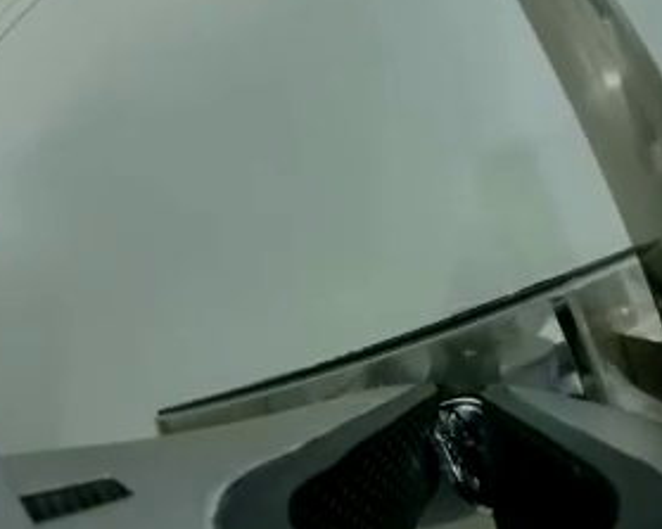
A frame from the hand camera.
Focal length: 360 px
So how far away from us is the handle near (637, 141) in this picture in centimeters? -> 5.3 centimetres
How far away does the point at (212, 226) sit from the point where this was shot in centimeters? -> 17.0 centimetres
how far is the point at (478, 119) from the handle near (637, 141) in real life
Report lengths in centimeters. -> 8.4 centimetres
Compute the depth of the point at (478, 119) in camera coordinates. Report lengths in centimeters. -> 12.9 centimetres
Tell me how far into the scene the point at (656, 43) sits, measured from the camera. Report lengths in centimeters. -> 9.9 centimetres
